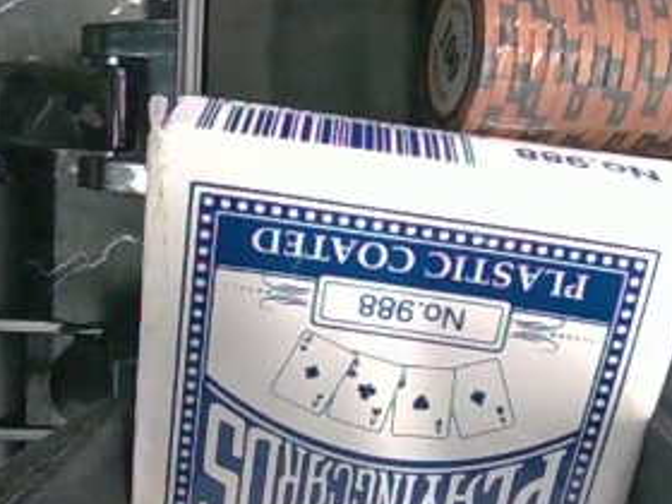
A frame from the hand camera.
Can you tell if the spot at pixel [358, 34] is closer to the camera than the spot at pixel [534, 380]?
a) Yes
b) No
b) No
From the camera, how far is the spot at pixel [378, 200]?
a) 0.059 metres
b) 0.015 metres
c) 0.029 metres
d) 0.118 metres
d) 0.118 metres
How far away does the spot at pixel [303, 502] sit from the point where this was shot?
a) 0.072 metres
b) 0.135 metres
b) 0.135 metres
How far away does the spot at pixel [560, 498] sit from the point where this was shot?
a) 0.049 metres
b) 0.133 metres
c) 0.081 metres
b) 0.133 metres
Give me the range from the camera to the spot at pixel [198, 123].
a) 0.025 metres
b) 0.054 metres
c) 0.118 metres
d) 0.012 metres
c) 0.118 metres
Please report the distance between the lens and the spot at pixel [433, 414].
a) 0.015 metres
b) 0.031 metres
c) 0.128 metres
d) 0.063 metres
c) 0.128 metres
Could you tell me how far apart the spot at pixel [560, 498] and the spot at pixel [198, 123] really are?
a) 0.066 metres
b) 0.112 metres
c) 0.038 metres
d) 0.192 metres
a) 0.066 metres
